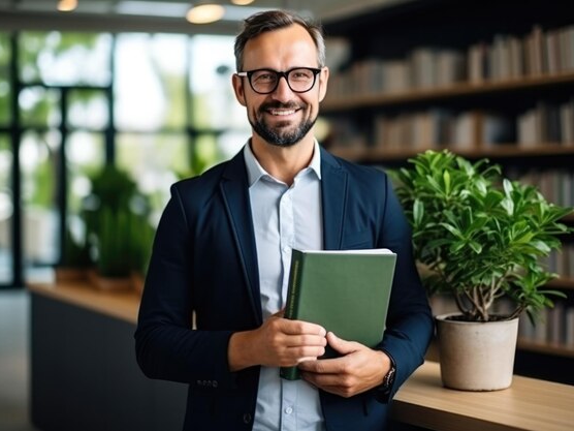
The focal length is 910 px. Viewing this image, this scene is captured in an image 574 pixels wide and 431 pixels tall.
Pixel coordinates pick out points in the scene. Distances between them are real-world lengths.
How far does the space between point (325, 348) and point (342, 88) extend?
21.3ft

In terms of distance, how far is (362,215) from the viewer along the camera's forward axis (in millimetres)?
2100

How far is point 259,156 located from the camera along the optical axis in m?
2.14

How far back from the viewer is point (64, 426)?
17.0 ft

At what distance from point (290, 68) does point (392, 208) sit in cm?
42

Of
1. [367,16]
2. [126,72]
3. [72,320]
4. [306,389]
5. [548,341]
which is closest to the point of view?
[306,389]

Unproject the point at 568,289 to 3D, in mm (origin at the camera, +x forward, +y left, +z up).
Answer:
(6252, -1940, -513)

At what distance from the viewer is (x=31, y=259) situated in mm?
13753

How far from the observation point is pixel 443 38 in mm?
7560

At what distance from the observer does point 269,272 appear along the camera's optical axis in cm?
206

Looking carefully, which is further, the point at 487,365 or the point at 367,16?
the point at 367,16

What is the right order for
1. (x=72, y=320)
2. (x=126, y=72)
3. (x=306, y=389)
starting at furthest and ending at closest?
(x=126, y=72) → (x=72, y=320) → (x=306, y=389)

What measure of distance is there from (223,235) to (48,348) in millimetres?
3638

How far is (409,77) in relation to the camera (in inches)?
298

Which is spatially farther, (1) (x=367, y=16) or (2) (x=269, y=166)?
(1) (x=367, y=16)

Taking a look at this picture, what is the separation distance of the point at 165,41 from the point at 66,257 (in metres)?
8.32

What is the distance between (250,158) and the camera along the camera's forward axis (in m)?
2.14

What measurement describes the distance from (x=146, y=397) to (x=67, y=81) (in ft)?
33.7

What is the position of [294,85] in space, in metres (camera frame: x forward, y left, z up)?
(1.98, -0.02, 0.28)

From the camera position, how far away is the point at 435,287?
2379mm

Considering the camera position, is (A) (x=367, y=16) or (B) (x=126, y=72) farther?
(B) (x=126, y=72)

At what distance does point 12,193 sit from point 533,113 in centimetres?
929

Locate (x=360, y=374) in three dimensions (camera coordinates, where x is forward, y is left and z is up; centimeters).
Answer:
(190, -15, -33)
